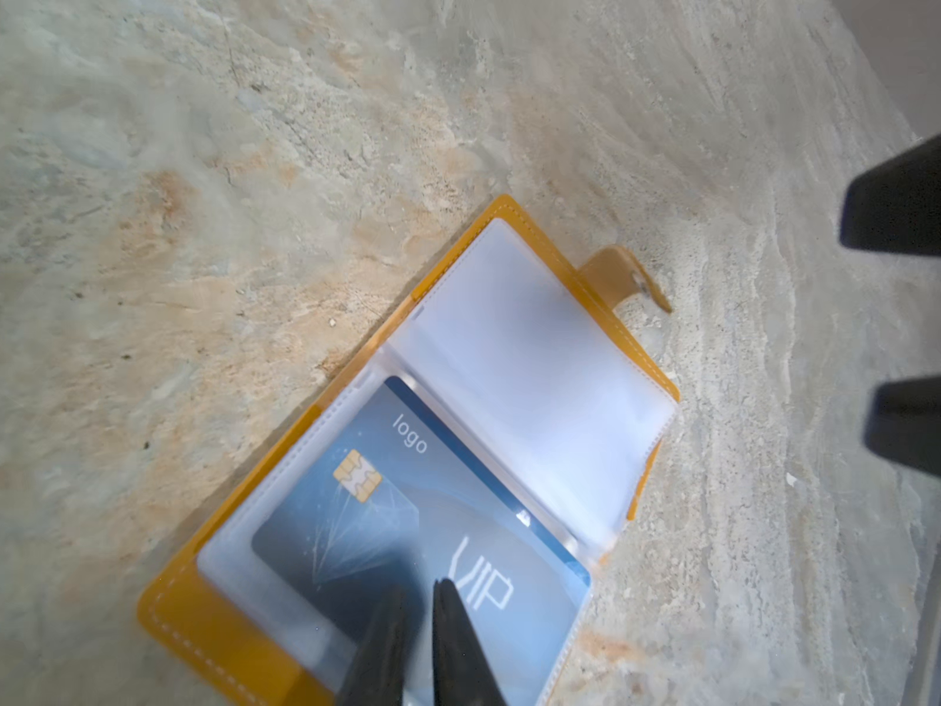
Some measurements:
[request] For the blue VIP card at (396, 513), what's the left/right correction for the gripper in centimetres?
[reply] Estimate: 0.5 centimetres left.
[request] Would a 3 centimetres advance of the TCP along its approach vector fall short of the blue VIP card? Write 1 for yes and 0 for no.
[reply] 0
